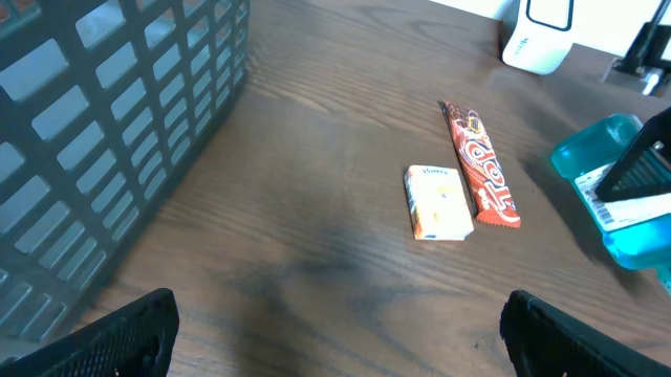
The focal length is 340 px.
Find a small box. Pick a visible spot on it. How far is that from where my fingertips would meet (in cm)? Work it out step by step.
Where the fingertips would meet: at (334, 309), depth ≈ 9.5 cm
Small box: at (436, 199), depth ≈ 33.5 cm
Forward = object depth − fingertip depth = 33.5 − 9.5 = 24.0 cm
Right of the fingertips ≈ 9.8 cm
Down from the fingertips ≈ -2.4 cm
Straight-line distance = √(forward² + right² + down²) = √(24.0² + 9.8² + (-2.4)²) = 26.0 cm
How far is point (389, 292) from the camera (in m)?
0.301
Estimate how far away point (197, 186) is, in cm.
31.9
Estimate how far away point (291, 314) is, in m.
0.276
